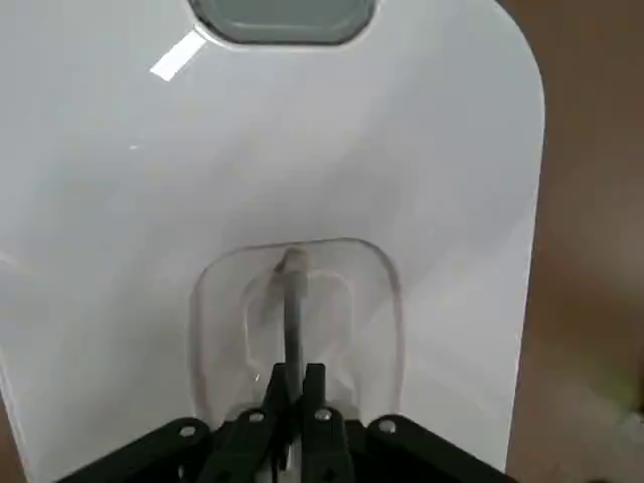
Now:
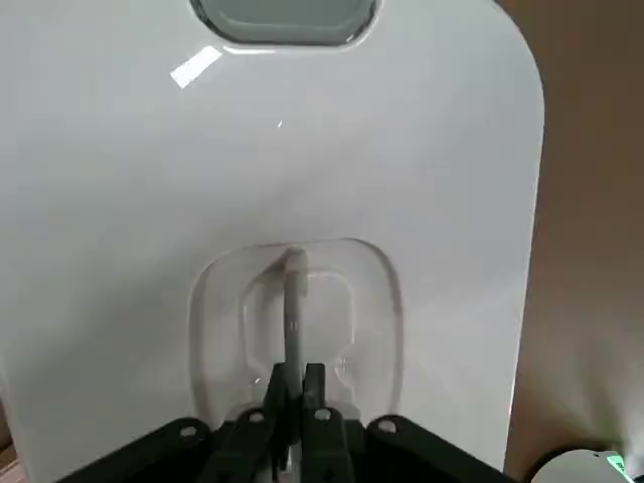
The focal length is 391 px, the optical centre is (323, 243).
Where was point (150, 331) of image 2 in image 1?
[259, 208]
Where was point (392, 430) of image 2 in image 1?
on the gripper
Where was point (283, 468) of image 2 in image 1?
on the gripper
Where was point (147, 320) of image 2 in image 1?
[254, 196]
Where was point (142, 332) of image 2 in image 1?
[252, 210]
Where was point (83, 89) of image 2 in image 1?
out of view
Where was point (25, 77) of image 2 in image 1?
out of view
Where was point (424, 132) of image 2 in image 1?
out of view
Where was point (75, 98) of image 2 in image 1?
out of view
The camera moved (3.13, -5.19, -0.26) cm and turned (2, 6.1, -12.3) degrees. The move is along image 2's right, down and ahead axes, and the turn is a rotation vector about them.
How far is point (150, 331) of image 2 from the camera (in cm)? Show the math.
In image 1: (259, 208)
Lens distortion: small
Corrected for the turn = (259, 208) rotated by (-2, -6.1, 12.3) degrees = (224, 203)
Parallax in y = 203 - 331 = -128 px
Pixels from centre = 203 - 243 = -40 px
Depth = (focal length * move down - pixels from centre * move ahead) / parallax = (391 * (-5.19) - (-40) * (-0.26)) / (-128) = (-2029.29 - 10.4) / (-128) = -2039.69 / (-128) = 15.9 cm
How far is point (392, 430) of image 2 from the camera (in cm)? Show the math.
In image 1: it moves with the camera, so can't triangulate
Estimated depth ~ 10.0 cm
